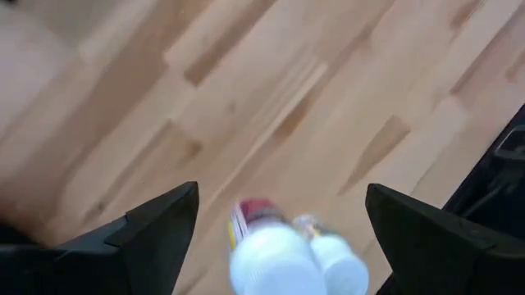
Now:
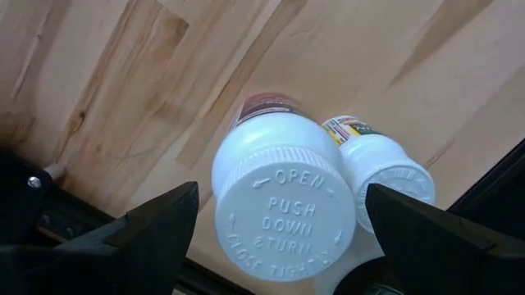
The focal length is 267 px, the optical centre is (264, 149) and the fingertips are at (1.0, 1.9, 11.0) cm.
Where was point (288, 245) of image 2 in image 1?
out of view
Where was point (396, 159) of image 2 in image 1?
[345, 255]
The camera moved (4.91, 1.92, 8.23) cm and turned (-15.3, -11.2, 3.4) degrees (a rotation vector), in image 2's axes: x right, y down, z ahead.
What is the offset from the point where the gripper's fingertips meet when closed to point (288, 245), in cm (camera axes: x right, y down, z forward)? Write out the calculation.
Same point in image 1: out of view, so can't triangulate
Depth by eye ≈ 12.9 cm
Right of the camera = (x - centre x) · depth / focal length = (288 - 264) · 12.9 / 267 = 1.2 cm
Down from the camera = (y - centre y) · depth / focal length = (245 - 149) · 12.9 / 267 = 4.6 cm
Offset = (right, down, depth) - fingertips = (1.2, 4.6, 12.9) - (1.0, 1.9, 11.0) = (0.2, 2.7, 1.9) cm
Would closing now pinch that exact spot? no
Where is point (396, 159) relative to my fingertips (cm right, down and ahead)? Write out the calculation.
Same point in image 1: (345, 255)
Lens distortion: small, but the point shifts too little to triangulate reliably
Depth by eye ≈ 15.8 cm
Right of the camera = (x - centre x) · depth / focal length = (396 - 264) · 15.8 / 267 = 7.8 cm
Down from the camera = (y - centre y) · depth / focal length = (159 - 149) · 15.8 / 267 = 0.6 cm
Offset = (right, down, depth) - fingertips = (7.8, 0.6, 15.8) - (1.0, 1.9, 11.0) = (6.8, -1.3, 4.8) cm
Would closing now pinch that exact spot? no
